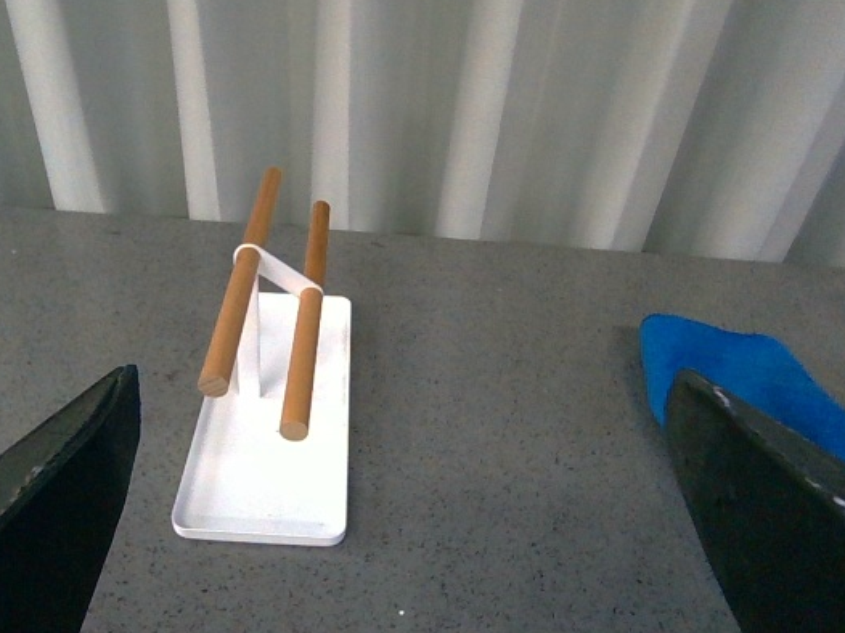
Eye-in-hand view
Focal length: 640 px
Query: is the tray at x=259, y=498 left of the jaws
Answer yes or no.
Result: Yes.
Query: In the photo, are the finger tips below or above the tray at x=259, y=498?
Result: The finger tips appear above the tray at x=259, y=498 in the photo.
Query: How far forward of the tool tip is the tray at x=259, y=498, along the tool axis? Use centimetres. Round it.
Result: The tray at x=259, y=498 is 20 cm ahead.
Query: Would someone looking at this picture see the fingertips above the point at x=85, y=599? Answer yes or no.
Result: Yes.
